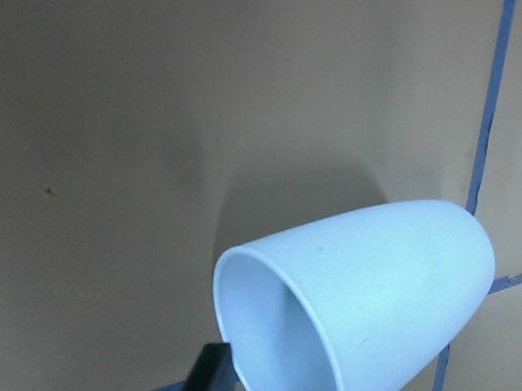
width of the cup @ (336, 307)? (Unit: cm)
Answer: Roughly 7.1 centimetres.
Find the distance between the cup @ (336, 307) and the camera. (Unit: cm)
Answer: It's about 16.9 centimetres away.
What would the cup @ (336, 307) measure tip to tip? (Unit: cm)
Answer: I'd say 11.8 centimetres.
